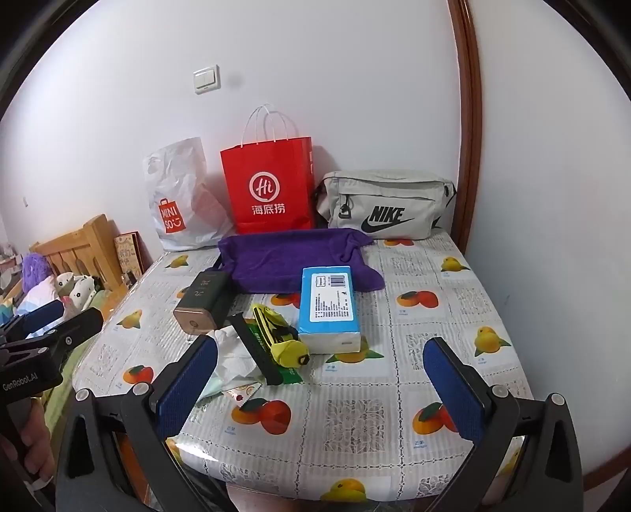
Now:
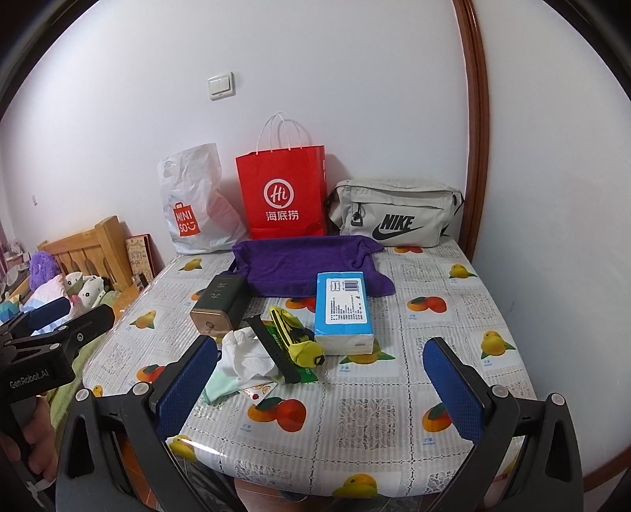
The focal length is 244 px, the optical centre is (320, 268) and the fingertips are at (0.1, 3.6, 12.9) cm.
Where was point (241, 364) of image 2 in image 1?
[222, 365]
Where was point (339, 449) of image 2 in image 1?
[325, 453]
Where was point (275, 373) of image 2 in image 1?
[258, 373]
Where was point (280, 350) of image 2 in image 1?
[263, 350]
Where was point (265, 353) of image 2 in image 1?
[246, 353]
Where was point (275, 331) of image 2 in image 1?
[258, 330]
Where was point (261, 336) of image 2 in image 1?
[243, 335]
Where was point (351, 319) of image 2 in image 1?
[337, 316]
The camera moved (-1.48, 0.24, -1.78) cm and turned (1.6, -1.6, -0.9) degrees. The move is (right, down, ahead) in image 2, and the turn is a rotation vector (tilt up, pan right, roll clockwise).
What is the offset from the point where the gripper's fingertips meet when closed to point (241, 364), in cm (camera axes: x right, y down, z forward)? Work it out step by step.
Match in image 1: (222, 365)
Lens distortion: too large to triangulate
Depth ≈ 29.2 cm
Right of the camera ≈ -10.4 cm
Down from the camera ≈ 12.8 cm
Offset = (right, down, depth) - fingertips = (-10.4, 12.8, 29.2) - (0.1, 3.6, 12.9) = (-10.5, 9.2, 16.3) cm
Would closing now pinch that exact spot? no
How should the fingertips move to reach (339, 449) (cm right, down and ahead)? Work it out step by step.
Match in image 1: (325, 453)
Lens distortion: too large to triangulate
Depth ≈ 24.7 cm
Right of the camera ≈ 2.4 cm
Down from the camera ≈ 23.3 cm
Offset = (right, down, depth) - fingertips = (2.4, 23.3, 24.7) - (0.1, 3.6, 12.9) = (2.3, 19.7, 11.8) cm
Would closing now pinch that exact spot? no
